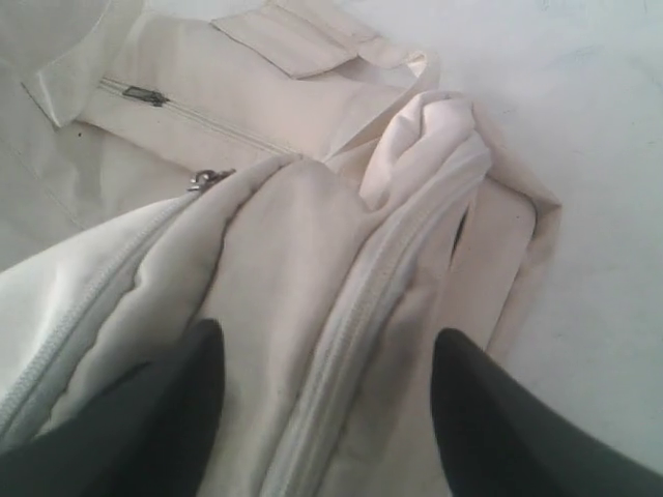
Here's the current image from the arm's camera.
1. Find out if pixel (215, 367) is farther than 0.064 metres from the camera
Yes.
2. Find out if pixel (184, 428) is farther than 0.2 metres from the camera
No.
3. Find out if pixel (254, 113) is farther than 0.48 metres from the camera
No.
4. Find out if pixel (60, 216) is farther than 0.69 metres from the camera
No.
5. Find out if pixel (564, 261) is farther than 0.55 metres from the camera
No.
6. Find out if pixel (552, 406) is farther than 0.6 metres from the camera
No.
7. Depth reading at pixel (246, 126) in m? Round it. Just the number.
0.32
